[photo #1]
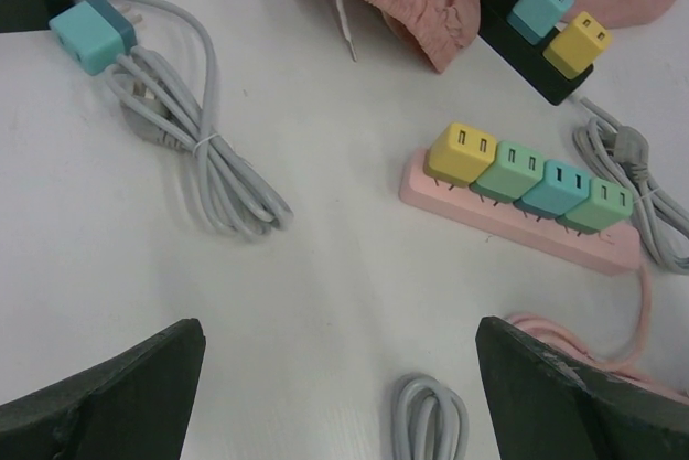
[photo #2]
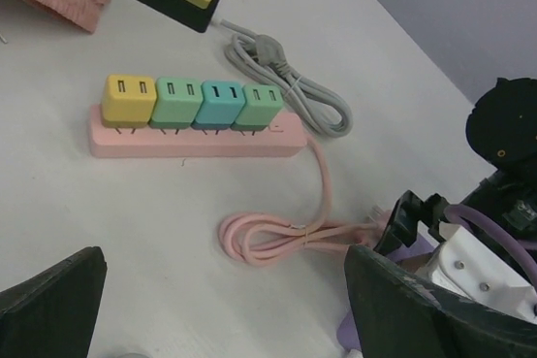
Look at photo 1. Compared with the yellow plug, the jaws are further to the left in the image.
